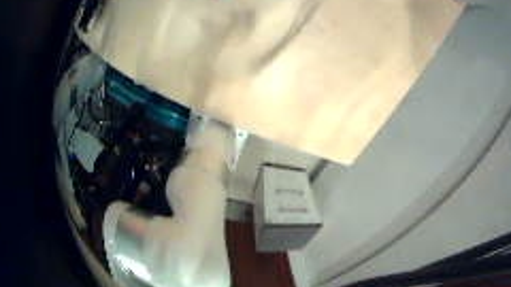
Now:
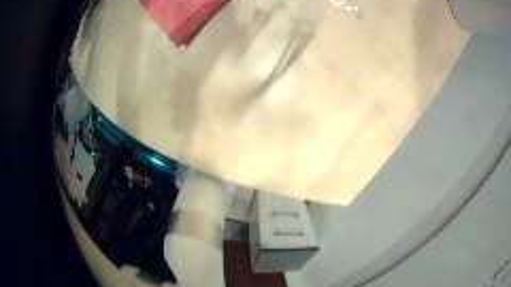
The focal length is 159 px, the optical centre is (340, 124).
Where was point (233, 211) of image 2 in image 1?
[238, 192]
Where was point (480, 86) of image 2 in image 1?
[479, 63]
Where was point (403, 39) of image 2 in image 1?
[398, 3]
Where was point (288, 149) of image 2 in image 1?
[297, 95]
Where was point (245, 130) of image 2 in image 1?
[260, 74]
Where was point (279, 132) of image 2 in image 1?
[290, 77]
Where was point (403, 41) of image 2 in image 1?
[399, 4]
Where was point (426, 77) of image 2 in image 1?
[422, 39]
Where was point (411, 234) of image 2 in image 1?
[413, 207]
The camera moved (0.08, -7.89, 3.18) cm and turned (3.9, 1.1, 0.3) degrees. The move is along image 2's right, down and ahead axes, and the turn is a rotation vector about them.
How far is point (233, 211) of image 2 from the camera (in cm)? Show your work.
Same point in image 1: (238, 192)
Lens distortion: too large to triangulate
Depth by eye ≈ 116.2 cm
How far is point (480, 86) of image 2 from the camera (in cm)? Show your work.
Same point in image 1: (479, 63)
Lens distortion: too large to triangulate
Depth by eye ≈ 59.9 cm
